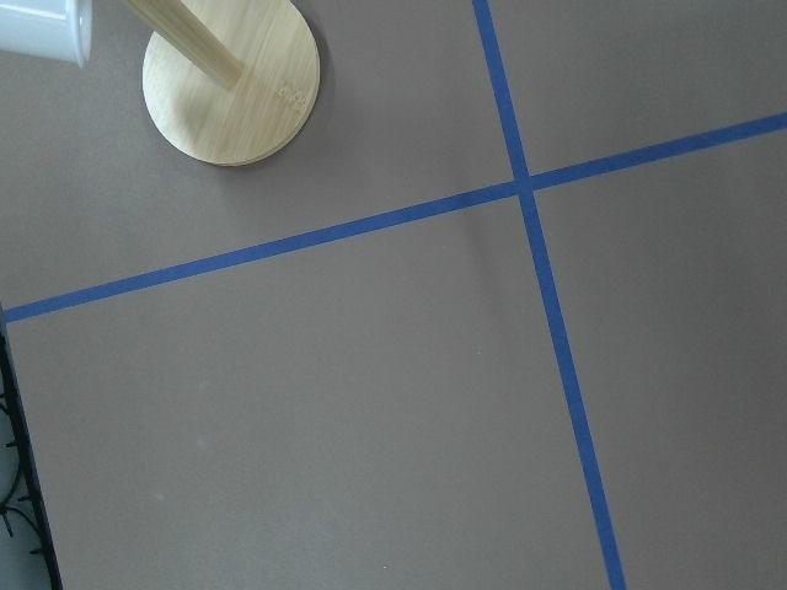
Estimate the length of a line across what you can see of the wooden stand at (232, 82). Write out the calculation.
Real size: about 12.7 cm
Edges: (143, 82), (317, 82)
Apparent size = 317 - 143 = 174 px
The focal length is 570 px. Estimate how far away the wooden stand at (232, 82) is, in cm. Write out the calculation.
Distance from the camera = focal length * real size / apparent size = 570 * 12.7 / 174 = 41.6 cm
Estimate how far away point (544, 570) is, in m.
0.382
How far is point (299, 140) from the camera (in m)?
0.403
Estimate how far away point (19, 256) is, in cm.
43.2
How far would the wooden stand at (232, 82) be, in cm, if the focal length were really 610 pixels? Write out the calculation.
Distance from the camera = focal length * real size / apparent size = 610 * 12.7 / 174 = 44.5 cm
